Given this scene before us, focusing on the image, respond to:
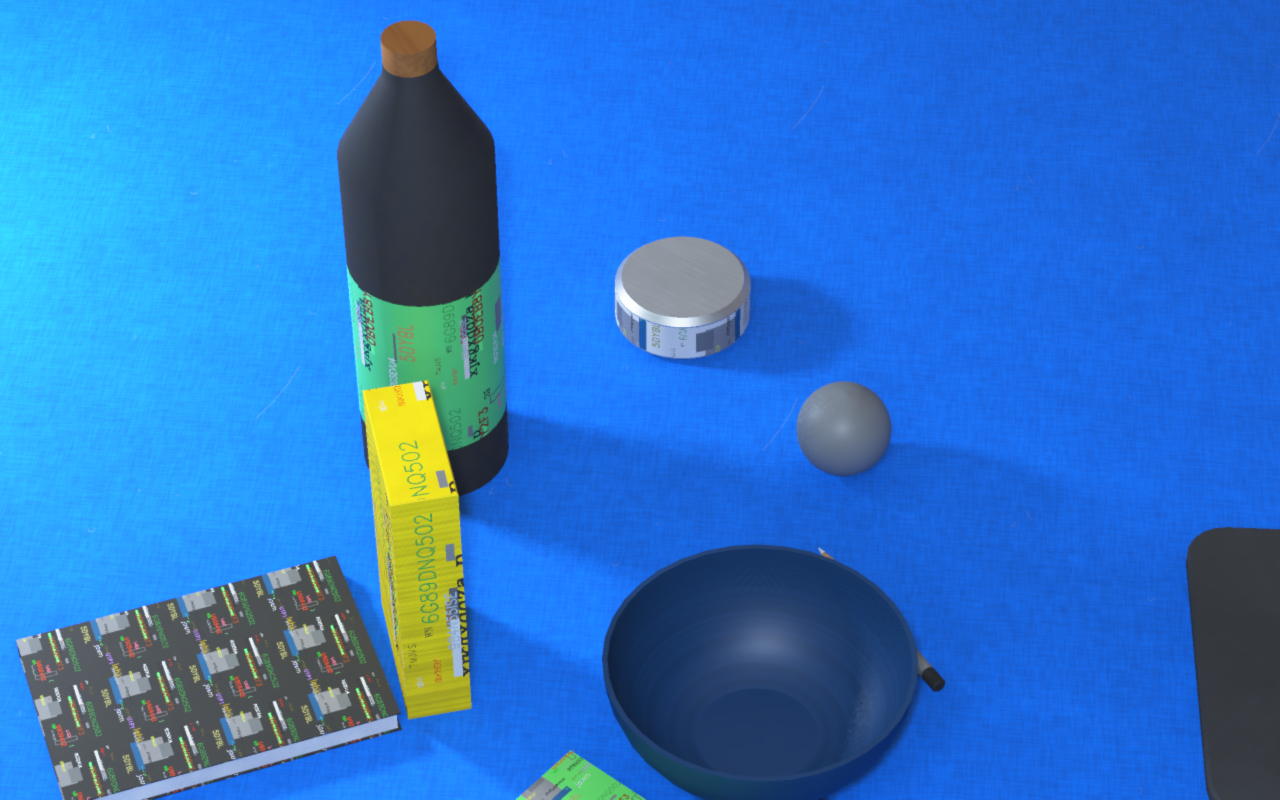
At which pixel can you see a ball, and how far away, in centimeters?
(843, 428), 186.0 centimeters

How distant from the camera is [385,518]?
5.545 ft

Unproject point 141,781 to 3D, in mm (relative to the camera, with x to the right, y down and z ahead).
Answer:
(-270, 207, 1712)

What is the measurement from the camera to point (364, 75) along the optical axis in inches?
86.01

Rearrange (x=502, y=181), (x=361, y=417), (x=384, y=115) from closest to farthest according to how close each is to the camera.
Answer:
(x=384, y=115) < (x=361, y=417) < (x=502, y=181)

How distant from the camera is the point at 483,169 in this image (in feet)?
5.717

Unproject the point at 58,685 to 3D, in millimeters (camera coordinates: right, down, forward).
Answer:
(-324, 159, 1762)

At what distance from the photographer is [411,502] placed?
64.80 inches

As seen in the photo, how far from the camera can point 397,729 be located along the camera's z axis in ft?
5.761

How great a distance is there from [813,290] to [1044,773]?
0.413 m

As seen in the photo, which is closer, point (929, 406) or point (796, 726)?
point (796, 726)

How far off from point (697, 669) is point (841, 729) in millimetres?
89

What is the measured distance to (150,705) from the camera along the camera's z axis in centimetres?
175.1

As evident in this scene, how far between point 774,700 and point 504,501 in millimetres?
224

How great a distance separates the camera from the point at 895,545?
1858 mm

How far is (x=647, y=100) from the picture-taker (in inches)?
85.16

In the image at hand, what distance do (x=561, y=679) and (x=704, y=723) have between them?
0.289 feet

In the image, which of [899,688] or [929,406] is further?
[929,406]

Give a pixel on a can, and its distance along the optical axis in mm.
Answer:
(682, 297), 1964 mm
